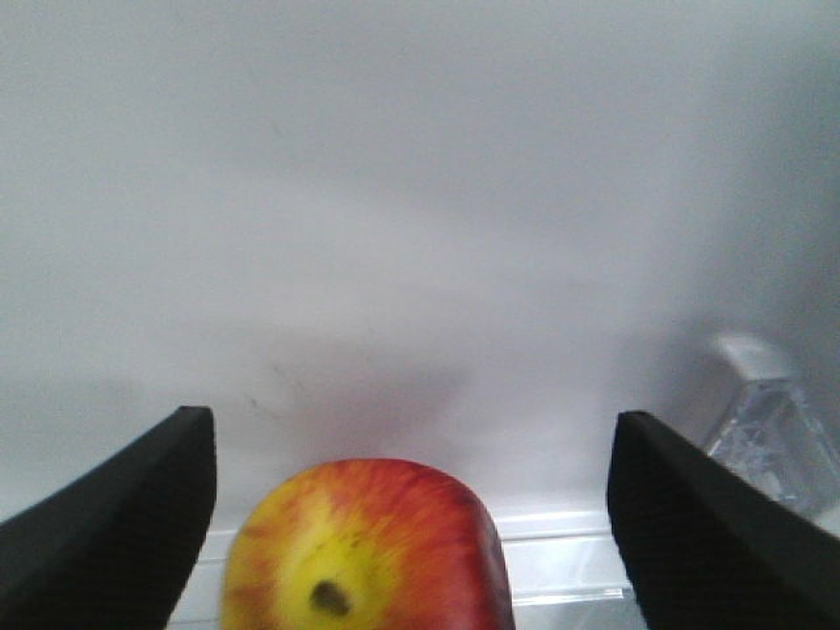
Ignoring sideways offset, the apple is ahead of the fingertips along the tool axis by 0.8 inches.
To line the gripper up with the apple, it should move 0.5 inches to the left and 1.5 inches down.
